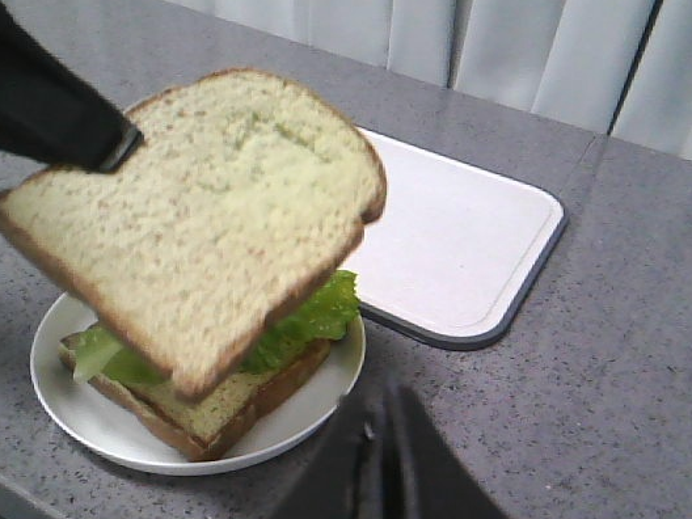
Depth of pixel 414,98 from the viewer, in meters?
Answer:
I'd say 0.755 m.
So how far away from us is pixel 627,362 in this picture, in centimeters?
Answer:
Depth: 42.4 cm.
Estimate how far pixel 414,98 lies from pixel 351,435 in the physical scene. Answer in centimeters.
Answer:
Roughly 69.9 cm.
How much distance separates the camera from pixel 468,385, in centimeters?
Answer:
That's 39.3 cm.
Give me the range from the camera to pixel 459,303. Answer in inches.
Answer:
The camera is 17.5 in from pixel 459,303.
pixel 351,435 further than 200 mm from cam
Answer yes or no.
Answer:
no
